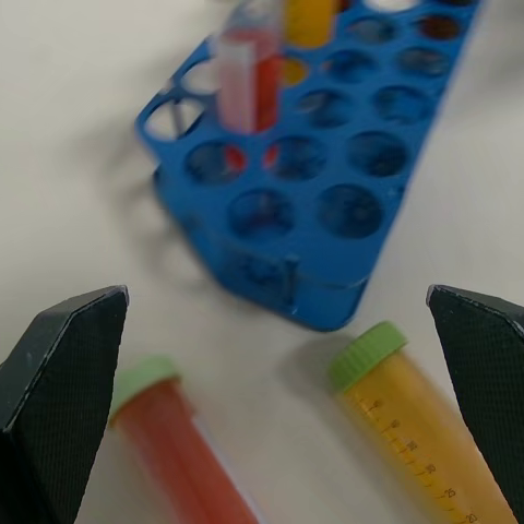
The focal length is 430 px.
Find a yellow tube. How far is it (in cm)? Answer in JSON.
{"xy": [310, 19], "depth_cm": 22.0}
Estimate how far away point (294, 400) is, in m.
0.175
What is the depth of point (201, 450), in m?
0.148
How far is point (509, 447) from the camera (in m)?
0.072
